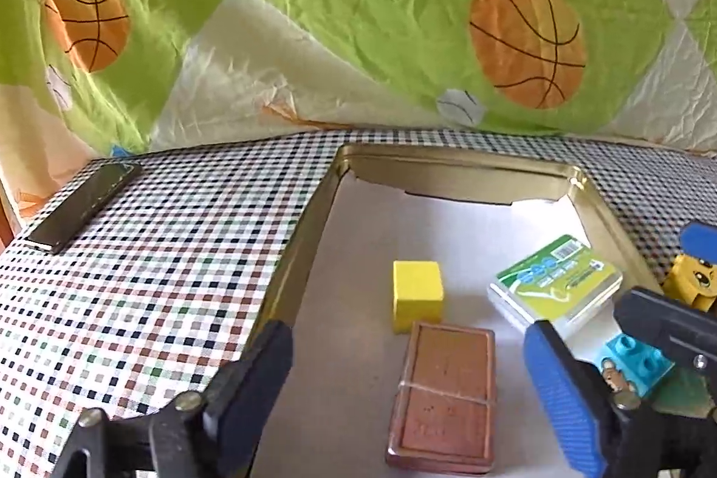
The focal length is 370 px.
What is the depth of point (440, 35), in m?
0.34
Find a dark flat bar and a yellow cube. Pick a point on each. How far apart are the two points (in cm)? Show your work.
Dark flat bar: at (86, 208), depth ~ 27.0 cm
Yellow cube: at (415, 292), depth ~ 18.1 cm
Gap in the image plane ~ 33.0 cm
Depth gap = 27.0 - 18.1 = 8.9 cm
Total distance = sqrt(gap in the image plane**2 + depth gap**2) = sqrt(33.0**2 + 8.9**2) = 34.2 cm
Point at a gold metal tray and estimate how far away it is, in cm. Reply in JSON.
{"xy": [460, 177], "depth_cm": 29.3}
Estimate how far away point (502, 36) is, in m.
0.35
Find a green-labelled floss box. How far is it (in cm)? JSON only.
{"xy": [557, 283], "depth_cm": 19.2}
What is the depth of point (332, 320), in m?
0.19
